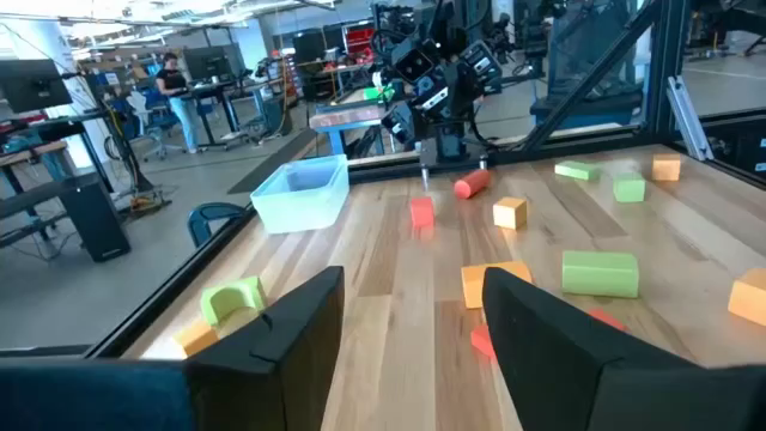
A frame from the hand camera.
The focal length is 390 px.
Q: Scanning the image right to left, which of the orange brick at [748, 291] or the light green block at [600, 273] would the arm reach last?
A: the light green block
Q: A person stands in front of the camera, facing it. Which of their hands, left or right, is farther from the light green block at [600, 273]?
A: right
